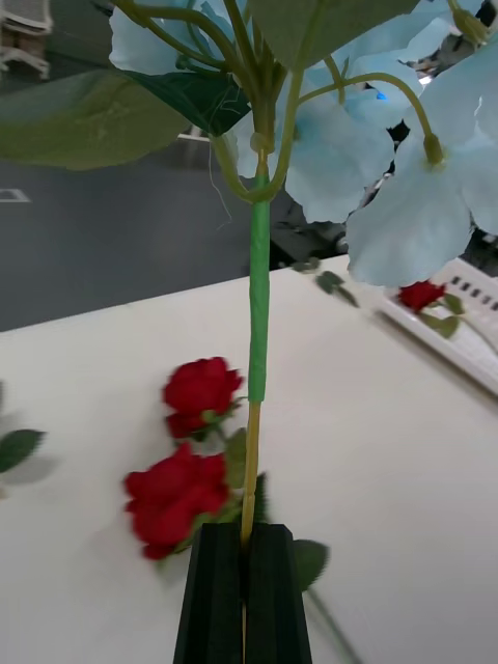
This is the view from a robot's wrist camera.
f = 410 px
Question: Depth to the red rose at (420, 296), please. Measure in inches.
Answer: 31.6 in

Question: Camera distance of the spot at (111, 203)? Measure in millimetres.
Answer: 2640 mm

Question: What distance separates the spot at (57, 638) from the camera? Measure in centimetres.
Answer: 25.9 cm

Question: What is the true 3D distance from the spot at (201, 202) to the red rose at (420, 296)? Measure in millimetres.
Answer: 2631 mm

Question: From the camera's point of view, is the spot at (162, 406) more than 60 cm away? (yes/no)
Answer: No

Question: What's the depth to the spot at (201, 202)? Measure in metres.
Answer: 3.161 m

